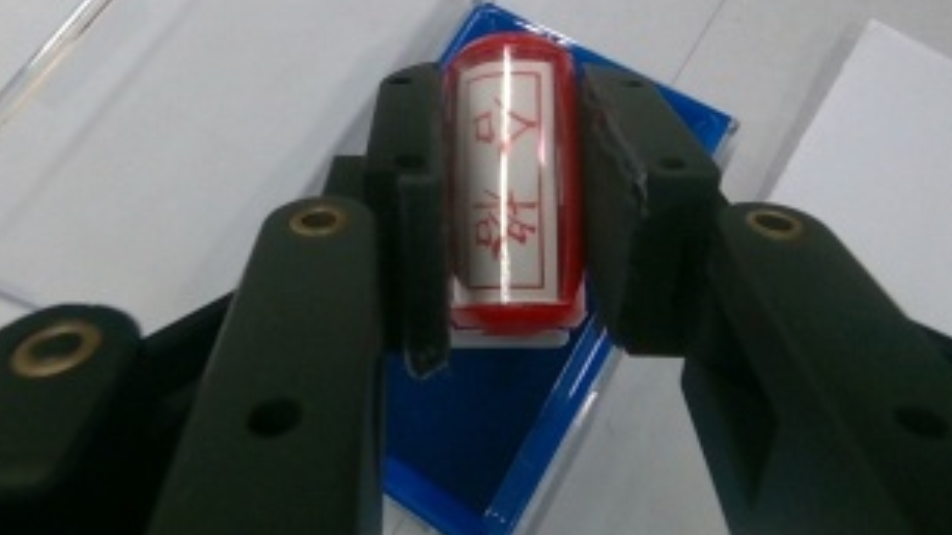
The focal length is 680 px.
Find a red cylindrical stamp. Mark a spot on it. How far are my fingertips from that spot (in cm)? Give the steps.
Where the fingertips would meet: pixel (493, 157), depth ≈ 10.8 cm
Red cylindrical stamp: pixel (511, 79), depth ≈ 10.7 cm
Forward = object depth − fingertip depth = 10.7 − 10.8 = -0.1 cm
Right of the fingertips ≈ 0.3 cm
Down from the fingertips ≈ -1.2 cm
Distance = √(forward² + right² + down²) = √((-0.1)² + 0.3² + (-1.2)²) = 1.2 cm
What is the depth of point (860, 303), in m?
0.066
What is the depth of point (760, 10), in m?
0.219
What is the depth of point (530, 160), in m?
0.104
